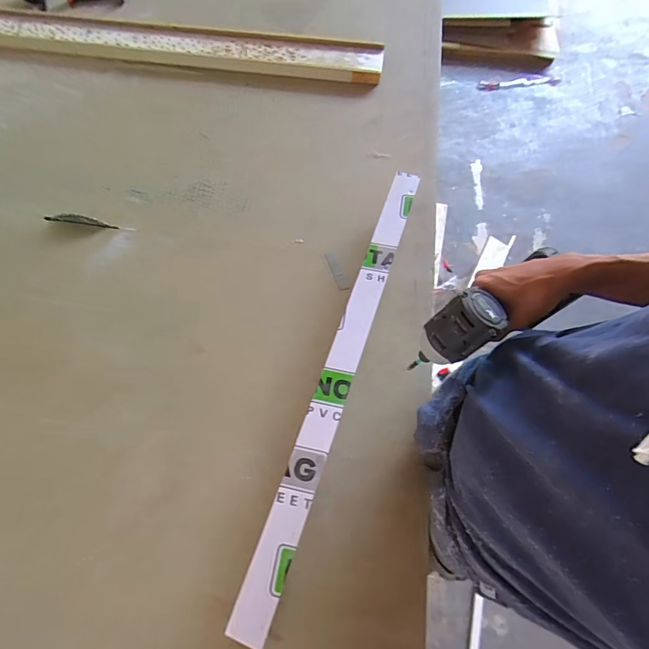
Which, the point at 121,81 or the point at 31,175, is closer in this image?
the point at 31,175

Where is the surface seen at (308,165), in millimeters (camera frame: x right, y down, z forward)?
(-35, -335, 823)

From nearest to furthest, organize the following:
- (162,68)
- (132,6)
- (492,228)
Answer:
(162,68)
(132,6)
(492,228)

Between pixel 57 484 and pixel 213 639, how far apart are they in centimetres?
29.9

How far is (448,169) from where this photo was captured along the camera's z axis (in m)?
1.776

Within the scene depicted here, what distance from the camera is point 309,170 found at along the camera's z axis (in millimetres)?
823

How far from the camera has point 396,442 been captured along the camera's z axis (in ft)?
2.057

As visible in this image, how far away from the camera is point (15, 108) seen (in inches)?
33.59

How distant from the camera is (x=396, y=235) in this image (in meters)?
0.699

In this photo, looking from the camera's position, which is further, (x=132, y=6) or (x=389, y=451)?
(x=132, y=6)

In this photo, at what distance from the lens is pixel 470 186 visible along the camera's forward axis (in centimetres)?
173.3

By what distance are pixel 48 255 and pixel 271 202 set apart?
0.437 meters

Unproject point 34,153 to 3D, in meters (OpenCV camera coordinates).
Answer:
(-0.634, -0.373, 0.806)

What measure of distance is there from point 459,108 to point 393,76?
1201mm

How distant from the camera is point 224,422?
61.6 centimetres

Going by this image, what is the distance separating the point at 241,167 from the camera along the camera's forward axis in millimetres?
811

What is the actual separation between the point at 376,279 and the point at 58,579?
0.620 metres

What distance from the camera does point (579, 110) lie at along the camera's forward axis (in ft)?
5.980

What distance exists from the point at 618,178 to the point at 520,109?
0.510m

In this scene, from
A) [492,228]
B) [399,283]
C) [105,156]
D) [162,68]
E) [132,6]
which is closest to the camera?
[399,283]

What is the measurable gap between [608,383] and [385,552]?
1.310 feet

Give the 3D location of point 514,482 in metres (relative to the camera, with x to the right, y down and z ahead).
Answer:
(0.160, 0.134, 0.360)

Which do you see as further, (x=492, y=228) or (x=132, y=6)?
(x=492, y=228)
